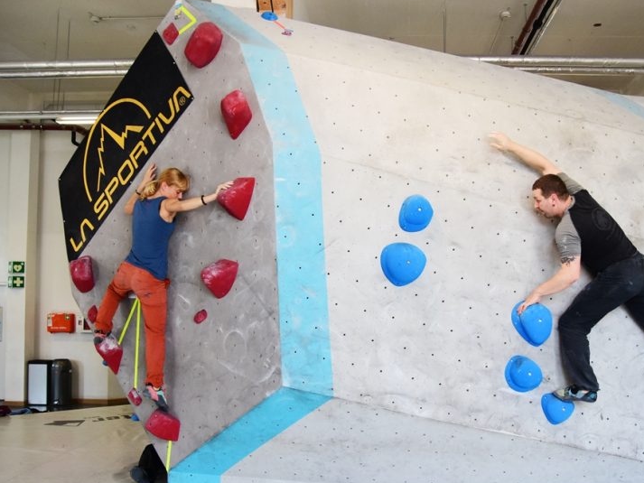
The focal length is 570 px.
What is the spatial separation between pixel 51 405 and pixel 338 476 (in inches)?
306

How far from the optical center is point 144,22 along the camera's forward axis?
8.03 metres

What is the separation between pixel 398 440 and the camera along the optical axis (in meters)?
3.12

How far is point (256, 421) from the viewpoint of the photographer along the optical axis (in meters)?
3.13

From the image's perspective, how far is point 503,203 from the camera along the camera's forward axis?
3.21 m

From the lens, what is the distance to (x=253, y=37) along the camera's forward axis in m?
3.38

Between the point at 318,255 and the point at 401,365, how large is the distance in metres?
0.75

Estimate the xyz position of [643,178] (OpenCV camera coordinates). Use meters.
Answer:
(1.98, -0.39, 3.34)

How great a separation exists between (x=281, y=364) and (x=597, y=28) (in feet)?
23.1

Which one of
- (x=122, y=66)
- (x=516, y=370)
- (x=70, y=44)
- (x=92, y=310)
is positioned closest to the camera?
(x=516, y=370)

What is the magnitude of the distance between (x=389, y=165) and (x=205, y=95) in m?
1.17

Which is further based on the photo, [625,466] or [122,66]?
[122,66]

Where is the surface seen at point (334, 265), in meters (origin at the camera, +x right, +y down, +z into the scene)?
(0.07, 0.13, 3.00)

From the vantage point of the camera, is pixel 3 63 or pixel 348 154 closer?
pixel 348 154

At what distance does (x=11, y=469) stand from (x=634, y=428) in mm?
4400

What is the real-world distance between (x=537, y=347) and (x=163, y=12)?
6732mm

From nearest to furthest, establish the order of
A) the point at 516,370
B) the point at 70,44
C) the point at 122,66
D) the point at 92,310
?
the point at 516,370
the point at 92,310
the point at 122,66
the point at 70,44

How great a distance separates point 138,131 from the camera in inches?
149

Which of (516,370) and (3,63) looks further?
(3,63)

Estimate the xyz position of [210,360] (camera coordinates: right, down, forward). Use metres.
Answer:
(-0.63, 0.69, 3.31)

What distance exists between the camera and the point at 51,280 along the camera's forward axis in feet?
33.8

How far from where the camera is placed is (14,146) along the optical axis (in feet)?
33.7

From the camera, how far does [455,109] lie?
131 inches
